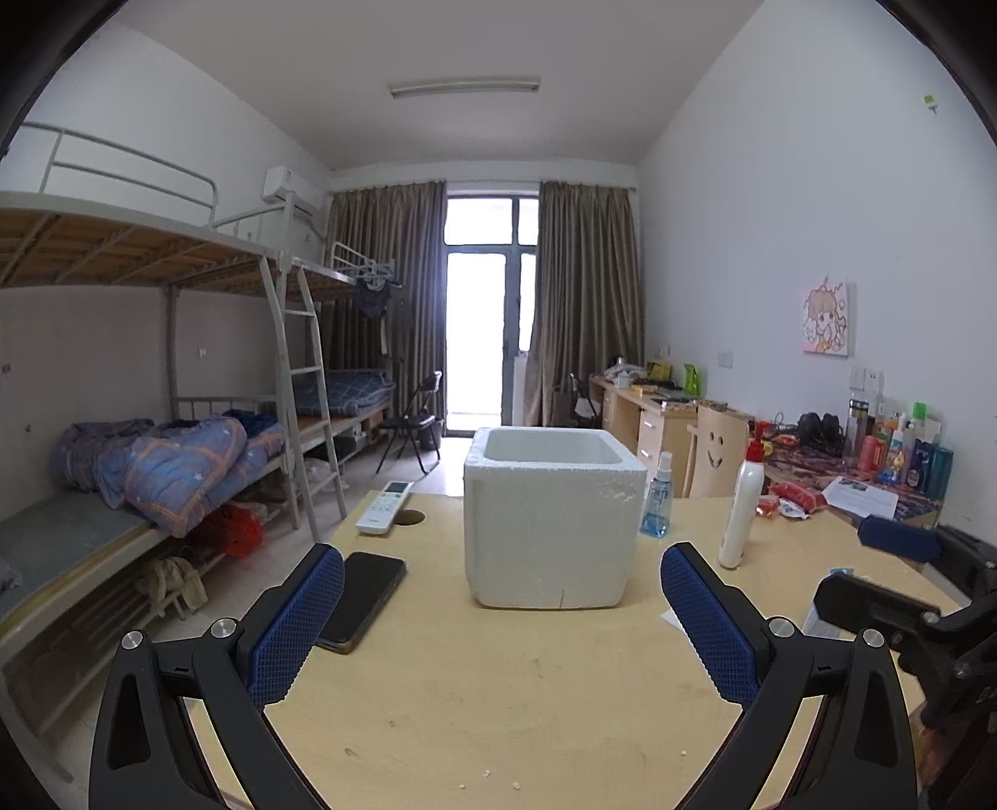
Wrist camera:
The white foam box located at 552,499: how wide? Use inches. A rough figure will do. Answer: around 7 in
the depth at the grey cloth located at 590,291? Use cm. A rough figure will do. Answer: around 352 cm
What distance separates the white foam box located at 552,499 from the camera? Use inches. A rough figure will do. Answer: around 14 in
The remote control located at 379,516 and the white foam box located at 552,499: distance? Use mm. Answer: around 304 mm
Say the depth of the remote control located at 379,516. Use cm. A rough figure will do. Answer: around 54 cm
